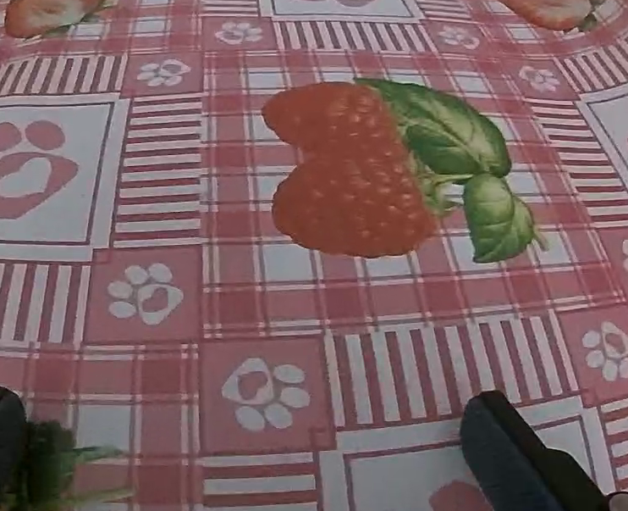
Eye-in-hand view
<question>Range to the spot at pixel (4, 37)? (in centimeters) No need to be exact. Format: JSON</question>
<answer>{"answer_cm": 19}</answer>
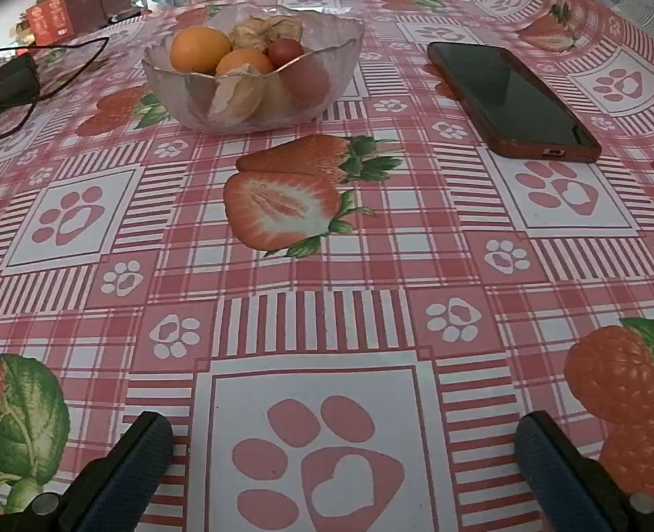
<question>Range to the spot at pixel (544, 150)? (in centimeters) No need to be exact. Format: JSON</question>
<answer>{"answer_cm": 19}</answer>
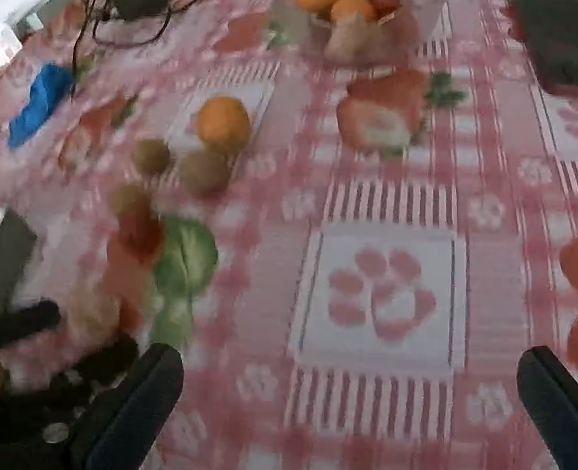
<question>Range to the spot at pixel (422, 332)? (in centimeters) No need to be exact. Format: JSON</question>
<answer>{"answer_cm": 16}</answer>
